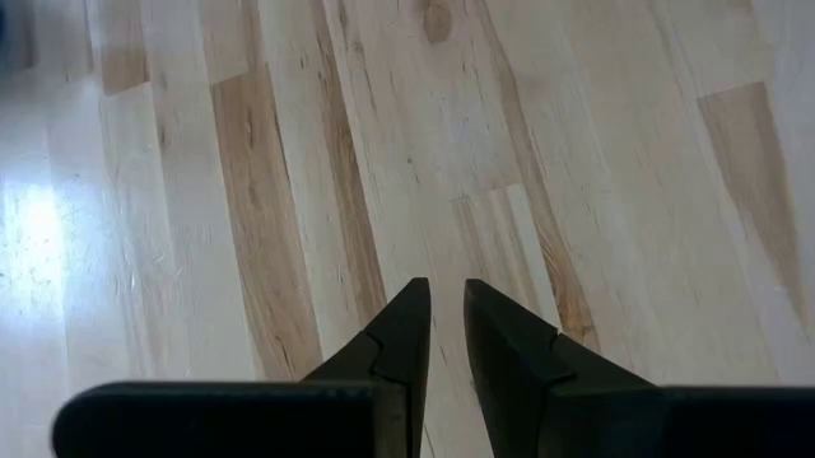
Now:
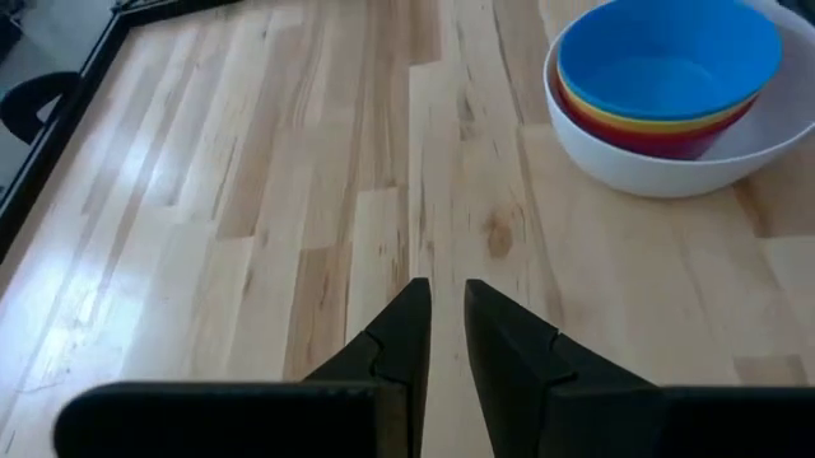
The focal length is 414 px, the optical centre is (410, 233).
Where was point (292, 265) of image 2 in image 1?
[205, 104]
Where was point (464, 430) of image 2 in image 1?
[430, 231]
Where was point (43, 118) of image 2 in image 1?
out of view
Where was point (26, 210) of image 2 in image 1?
out of view
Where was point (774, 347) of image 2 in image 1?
[737, 79]
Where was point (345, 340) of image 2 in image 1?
[288, 172]
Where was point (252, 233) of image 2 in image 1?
[147, 78]
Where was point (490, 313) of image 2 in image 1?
on the gripper
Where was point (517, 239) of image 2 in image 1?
[457, 16]
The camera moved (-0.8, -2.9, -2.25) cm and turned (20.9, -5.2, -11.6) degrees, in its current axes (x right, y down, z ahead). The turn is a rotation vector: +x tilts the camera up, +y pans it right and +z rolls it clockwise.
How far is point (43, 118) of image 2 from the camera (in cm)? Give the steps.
Match in image 1: out of view, so can't triangulate
Depth: about 49.1 cm
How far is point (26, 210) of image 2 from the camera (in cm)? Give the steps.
Match in image 1: out of view, so can't triangulate
Depth: about 42.8 cm
